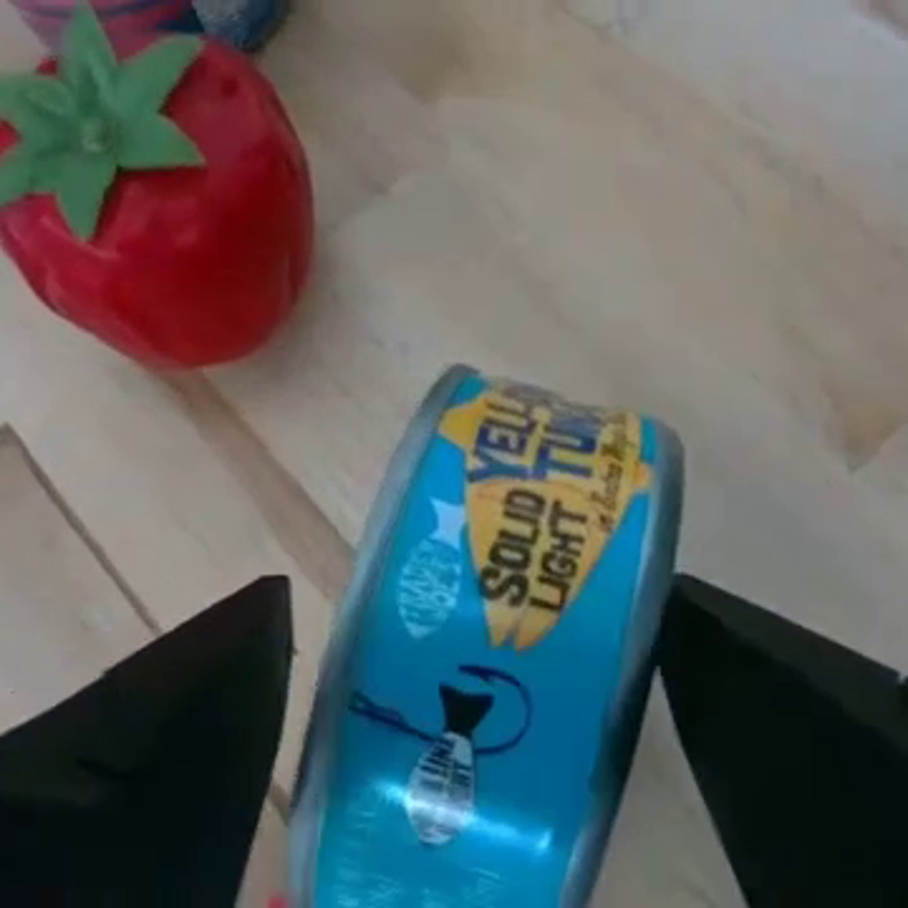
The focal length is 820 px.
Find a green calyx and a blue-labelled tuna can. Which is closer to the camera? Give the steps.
Green calyx: at (87, 134), depth ~ 14.5 cm
Blue-labelled tuna can: at (498, 634), depth ~ 8.6 cm
Comparison: 8.6 < 14.5
Answer: blue-labelled tuna can
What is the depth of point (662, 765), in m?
0.156
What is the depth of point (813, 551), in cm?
16.3
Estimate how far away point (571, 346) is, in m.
0.183
